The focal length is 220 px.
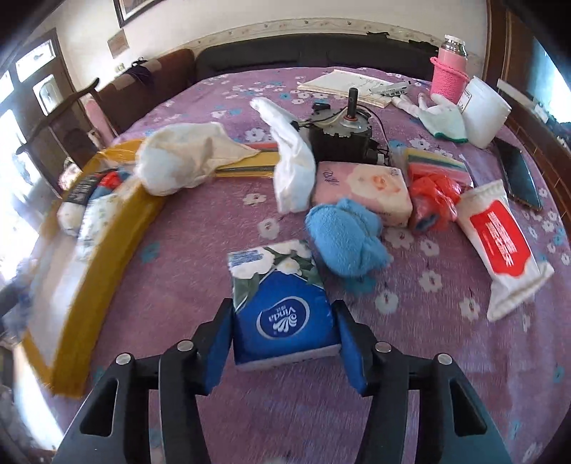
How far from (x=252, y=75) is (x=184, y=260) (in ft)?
1.948

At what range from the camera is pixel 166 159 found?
0.175 meters

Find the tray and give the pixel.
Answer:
(107,257)

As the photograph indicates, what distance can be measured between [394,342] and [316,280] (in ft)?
0.220

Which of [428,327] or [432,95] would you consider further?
[432,95]

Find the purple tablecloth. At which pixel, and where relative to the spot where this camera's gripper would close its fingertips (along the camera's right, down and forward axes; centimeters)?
(200, 228), offset (-7.3, -5.2, 5.5)

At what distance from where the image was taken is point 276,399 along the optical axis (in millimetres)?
106

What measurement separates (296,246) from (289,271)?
0.019m

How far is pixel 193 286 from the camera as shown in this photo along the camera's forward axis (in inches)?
6.07

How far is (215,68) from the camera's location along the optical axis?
1.132 meters

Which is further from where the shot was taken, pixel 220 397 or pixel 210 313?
pixel 210 313

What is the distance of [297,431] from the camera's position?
0.306ft

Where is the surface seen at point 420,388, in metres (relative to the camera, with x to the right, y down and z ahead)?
(0.054, 0.055, 0.059)

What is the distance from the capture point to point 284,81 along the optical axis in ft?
1.336

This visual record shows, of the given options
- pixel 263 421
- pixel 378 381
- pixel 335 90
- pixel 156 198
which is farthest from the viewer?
pixel 335 90

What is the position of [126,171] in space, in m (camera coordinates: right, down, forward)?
(-0.213, -0.102, 0.231)

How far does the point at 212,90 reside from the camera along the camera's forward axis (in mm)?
452

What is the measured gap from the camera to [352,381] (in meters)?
0.073

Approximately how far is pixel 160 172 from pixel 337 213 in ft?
0.524
